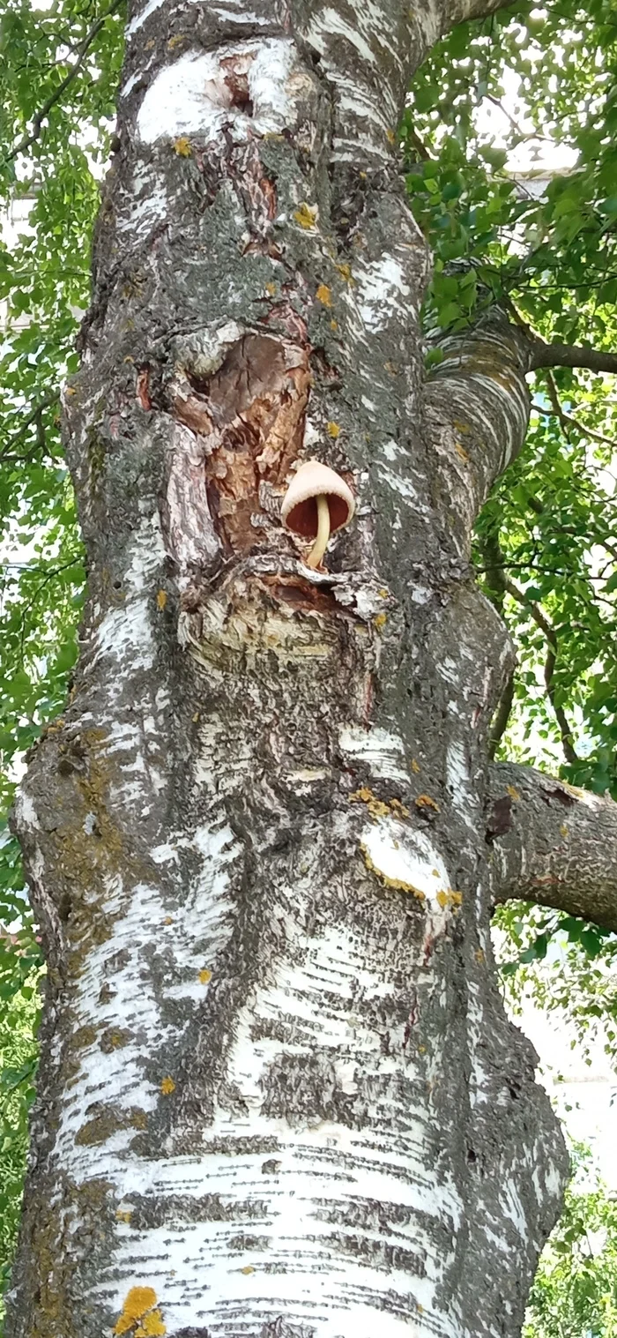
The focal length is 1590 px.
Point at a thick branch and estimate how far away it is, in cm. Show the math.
Location: (478, 411)
Edge pixels: (462, 545), (492, 310)
Size in the image = √((492 − 462)² + (545 − 310)²) = 237 px
Actual size ≈ 24.7 cm
Depth = focal length × actual size ÷ size in the image = 1590 × 24.7 ÷ 237 = 165.7 cm
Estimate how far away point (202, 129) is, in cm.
125.1
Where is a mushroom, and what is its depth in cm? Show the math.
Location: (316, 506)
Edge pixels: (315, 566), (319, 460)
Size in the image = √((319 − 315)² + (566 − 460)²) = 106 px
Actual size ≈ 7.1 cm
Depth = focal length × actual size ÷ size in the image = 1590 × 7.1 ÷ 106 = 106.5 cm
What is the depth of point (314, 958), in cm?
98.7
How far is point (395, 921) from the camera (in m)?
0.999
